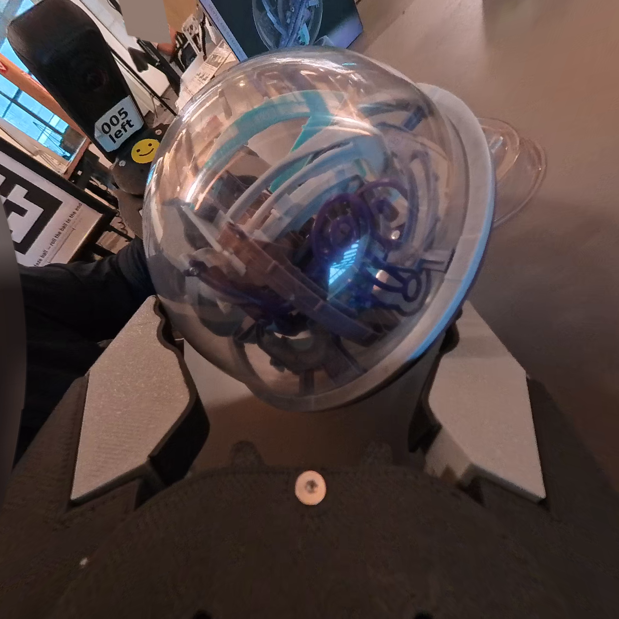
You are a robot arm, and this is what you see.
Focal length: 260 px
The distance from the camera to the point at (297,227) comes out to 89 millimetres.
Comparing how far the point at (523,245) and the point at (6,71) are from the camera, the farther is the point at (6,71).
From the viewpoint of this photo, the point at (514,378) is 79 millimetres away.
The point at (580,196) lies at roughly 154 millimetres from the camera.
